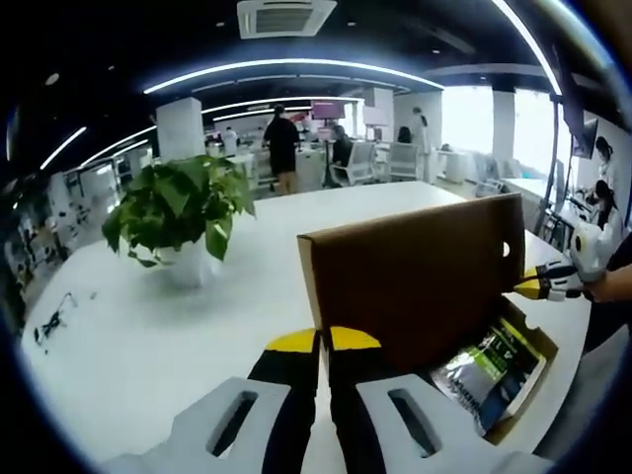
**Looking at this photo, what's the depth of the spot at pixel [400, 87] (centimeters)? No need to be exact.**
471 centimeters

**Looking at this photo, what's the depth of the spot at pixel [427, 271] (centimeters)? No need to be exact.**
16 centimeters

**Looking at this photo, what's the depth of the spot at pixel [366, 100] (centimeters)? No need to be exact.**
527 centimeters

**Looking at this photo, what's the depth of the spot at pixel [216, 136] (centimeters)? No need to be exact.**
505 centimeters

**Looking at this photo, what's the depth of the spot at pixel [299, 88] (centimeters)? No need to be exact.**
499 centimeters

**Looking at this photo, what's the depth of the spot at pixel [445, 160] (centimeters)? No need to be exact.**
399 centimeters

